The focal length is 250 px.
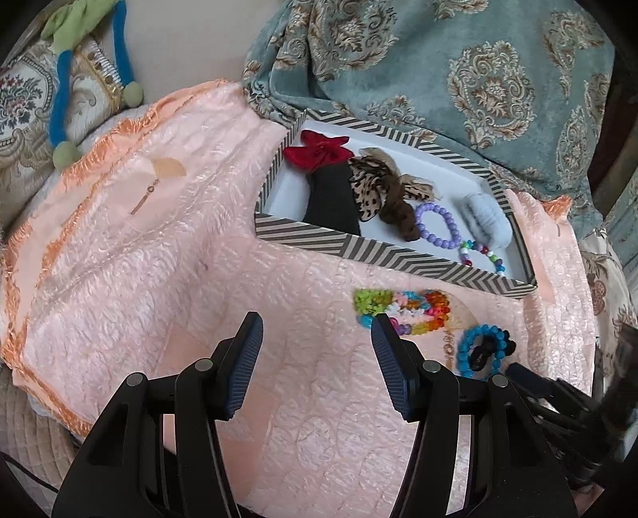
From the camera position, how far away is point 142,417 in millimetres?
48

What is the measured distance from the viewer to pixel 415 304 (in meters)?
0.191

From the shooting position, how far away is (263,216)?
19.4 cm

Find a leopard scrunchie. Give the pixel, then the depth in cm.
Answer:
(371, 187), 24.2 cm

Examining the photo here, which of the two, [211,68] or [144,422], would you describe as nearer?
[144,422]

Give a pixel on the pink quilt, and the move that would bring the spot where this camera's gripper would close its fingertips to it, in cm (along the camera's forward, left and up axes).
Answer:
(160, 259), offset (3.7, 12.3, 3.6)

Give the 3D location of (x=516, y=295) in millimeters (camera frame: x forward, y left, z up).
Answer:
(226, -246, -43)

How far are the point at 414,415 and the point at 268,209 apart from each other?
8.35 inches

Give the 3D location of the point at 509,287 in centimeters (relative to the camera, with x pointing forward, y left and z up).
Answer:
(21.4, -22.0, -3.0)

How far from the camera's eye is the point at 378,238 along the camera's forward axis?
0.244 metres

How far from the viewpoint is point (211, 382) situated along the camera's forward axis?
69 millimetres

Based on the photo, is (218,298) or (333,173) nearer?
(218,298)

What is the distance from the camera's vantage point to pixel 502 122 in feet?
1.062

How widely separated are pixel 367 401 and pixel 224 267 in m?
0.155

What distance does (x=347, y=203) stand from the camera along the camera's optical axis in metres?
0.216

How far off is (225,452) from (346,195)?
235 millimetres

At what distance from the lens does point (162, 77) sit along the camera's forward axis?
402mm

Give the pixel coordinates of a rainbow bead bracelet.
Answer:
[403,313]

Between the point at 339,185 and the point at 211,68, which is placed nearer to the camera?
the point at 339,185

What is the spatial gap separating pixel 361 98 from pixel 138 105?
1.916 feet

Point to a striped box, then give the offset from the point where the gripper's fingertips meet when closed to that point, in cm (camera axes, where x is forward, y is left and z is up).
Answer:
(359, 247), offset (7.3, -3.7, 4.6)

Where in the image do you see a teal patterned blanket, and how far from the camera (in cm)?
[459, 72], 29.3 cm

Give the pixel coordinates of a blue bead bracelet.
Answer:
(467, 351)
